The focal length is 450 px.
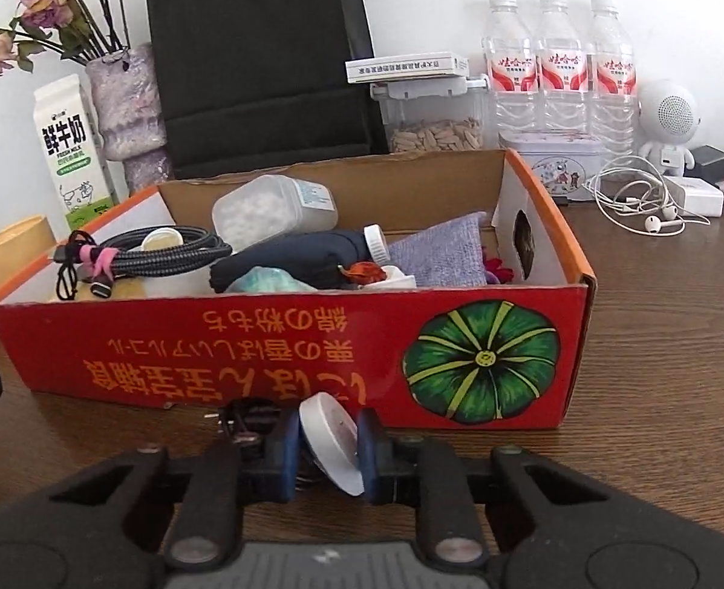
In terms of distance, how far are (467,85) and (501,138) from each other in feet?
0.24

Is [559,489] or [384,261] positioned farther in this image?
[384,261]

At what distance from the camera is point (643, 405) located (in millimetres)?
179

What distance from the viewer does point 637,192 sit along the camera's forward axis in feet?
1.33

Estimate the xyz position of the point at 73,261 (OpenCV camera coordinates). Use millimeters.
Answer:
(-166, -21, 221)

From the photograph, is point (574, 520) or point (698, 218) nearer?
point (574, 520)

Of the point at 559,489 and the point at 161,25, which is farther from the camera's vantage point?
the point at 161,25

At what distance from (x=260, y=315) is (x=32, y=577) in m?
0.13

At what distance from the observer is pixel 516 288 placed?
0.15m

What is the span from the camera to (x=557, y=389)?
16.4cm

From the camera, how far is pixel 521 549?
5.3 centimetres

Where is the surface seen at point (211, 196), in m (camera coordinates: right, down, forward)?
(-0.140, -0.093, 0.398)

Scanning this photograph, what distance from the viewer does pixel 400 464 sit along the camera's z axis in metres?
0.09

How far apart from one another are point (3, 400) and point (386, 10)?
571mm

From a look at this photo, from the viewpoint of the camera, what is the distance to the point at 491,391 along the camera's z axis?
16.9cm

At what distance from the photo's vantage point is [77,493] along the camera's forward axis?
0.06 metres

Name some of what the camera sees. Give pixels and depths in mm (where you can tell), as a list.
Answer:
- small white round disc (331, 444): 126 mm
- red cardboard box (268, 353): 178 mm
- dark pouch (292, 263)
- lilac cloth (443, 253): 246 mm

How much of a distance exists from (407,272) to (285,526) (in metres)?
0.16
